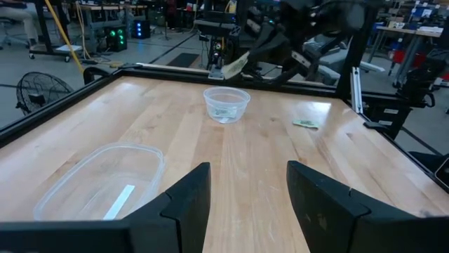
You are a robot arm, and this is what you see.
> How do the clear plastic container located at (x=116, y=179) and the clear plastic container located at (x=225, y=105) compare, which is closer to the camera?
The clear plastic container located at (x=116, y=179)
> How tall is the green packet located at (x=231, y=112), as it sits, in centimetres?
Around 3.3 centimeters
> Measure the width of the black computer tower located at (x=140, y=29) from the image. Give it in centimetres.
Around 33.4 centimeters
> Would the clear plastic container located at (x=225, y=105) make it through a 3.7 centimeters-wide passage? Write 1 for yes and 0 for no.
0
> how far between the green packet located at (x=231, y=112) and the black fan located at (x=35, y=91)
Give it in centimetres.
Around 177.8 centimeters
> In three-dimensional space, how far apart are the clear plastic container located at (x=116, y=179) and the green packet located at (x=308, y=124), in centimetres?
Around 43.1 centimeters
